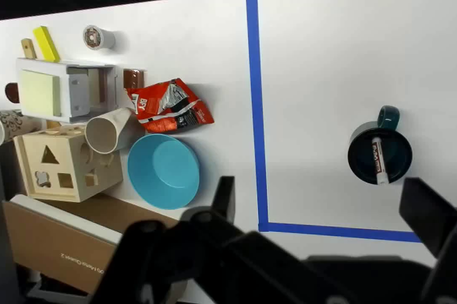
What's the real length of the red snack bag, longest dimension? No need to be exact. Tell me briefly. Probably 6 inches.
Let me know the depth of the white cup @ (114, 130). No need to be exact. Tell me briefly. About 28 inches.
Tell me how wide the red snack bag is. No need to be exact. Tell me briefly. 4 inches, roughly.
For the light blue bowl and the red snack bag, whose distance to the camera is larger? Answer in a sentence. I'd go with the light blue bowl.
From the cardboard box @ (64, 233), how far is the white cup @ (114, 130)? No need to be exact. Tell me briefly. Just about 10 inches.
